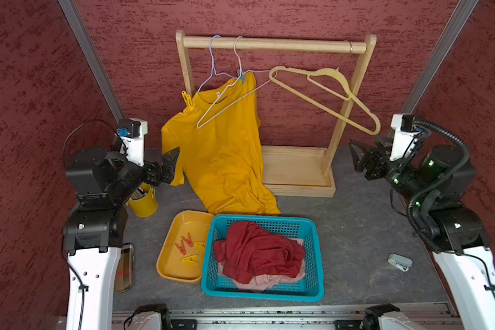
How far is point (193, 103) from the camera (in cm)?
75.1
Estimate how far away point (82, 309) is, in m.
0.378
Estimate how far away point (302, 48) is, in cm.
71.7
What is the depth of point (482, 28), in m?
0.753
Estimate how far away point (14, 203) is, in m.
0.621
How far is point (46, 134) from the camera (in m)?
0.721
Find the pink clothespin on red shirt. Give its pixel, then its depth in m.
(189, 241), 0.924 m
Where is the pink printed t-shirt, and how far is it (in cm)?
(263, 282), 80.3 cm
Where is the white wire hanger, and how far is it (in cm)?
(198, 126), 78.1 cm
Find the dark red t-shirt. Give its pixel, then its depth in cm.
(248, 253), 76.5 cm
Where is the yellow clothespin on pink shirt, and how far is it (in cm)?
(189, 258), 88.5 cm
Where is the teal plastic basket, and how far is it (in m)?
(306, 287), 0.827 m
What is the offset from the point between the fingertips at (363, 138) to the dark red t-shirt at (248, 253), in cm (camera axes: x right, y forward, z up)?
-27.0, 15.5, -31.8
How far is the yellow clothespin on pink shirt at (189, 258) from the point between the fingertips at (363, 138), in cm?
66.1
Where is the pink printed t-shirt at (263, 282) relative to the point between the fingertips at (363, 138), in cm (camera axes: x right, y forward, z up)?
-22.2, 19.3, -42.0
